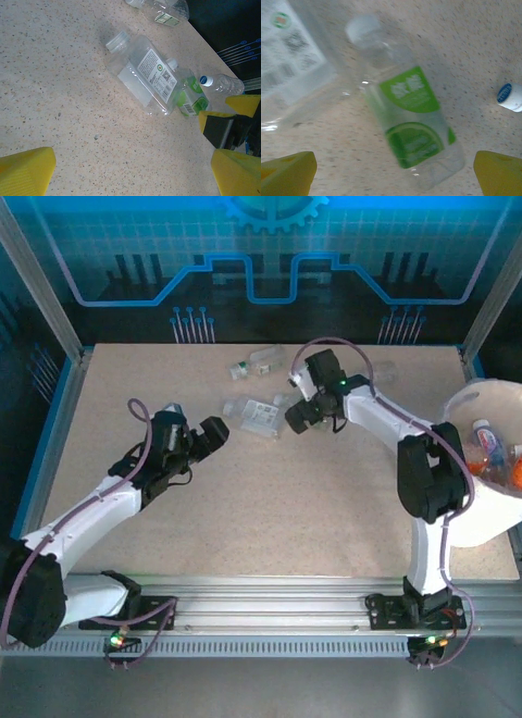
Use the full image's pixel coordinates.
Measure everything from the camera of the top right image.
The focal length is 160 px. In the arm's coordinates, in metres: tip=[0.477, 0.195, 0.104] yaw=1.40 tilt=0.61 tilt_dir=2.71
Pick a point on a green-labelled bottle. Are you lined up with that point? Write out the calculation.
Green-labelled bottle: at (412, 119)
Going straight down, the gripper lands at: (381, 140)
Gap right in the image ≈ 0.020 m
Gap up in the image ≈ 0.023 m
Image right, in the arm's axes = (cos(yaw), sin(yaw)) = (cos(1.40), sin(1.40)) = (0.170, 0.985)
Image up, in the arm's axes = (-sin(yaw), cos(yaw)) = (-0.985, 0.170)
Move = gap right · image right + gap up · image up = 0.020 · (0.170, 0.985) + 0.023 · (-0.985, 0.170) = (-0.019, 0.024) m
Goal = tip + move = (0.477, 0.195) + (-0.019, 0.024) = (0.458, 0.219) m
Distance to move = √((-0.019)² + 0.024²) = 0.031 m
Lined up (within 0.02 m)? 0.031 ≥ 0.02, so no
